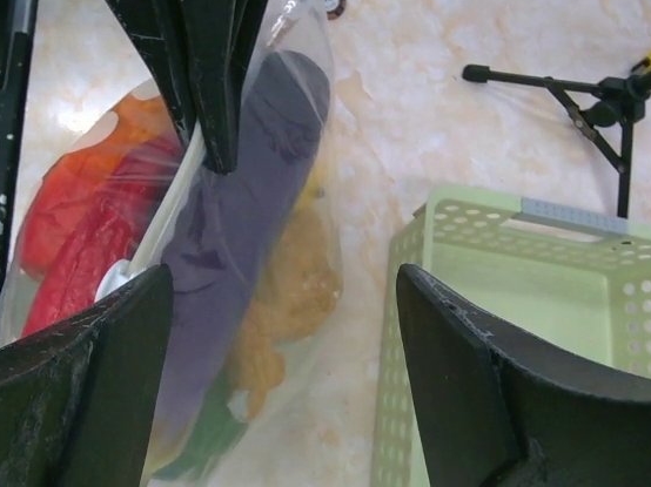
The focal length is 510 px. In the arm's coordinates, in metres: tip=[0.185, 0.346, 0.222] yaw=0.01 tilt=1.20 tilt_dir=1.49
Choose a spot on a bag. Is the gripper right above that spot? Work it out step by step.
Bag: at (134, 210)
Where the gripper would land: (262, 296)
Offset right in the image ~ -0.047 m
Offset up in the image ~ 0.027 m
Image right, in the arm's axes = (cos(yaw), sin(yaw)) = (cos(0.01), sin(0.01)) = (1.000, 0.010)
Image up, in the arm's axes = (-sin(yaw), cos(yaw)) = (-0.010, 1.000)
Move = offset right * image right + offset up * image up = -0.047 * (1.000, 0.010) + 0.027 * (-0.010, 1.000) = (-0.047, 0.027) m
Target = tip + move = (0.185, 0.346) + (-0.047, 0.027) = (0.138, 0.373) m
Length of the move = sqrt((-0.047)**2 + 0.027**2) = 0.054 m
Lined up (within 0.02 m)? 0.054 >= 0.02, so no
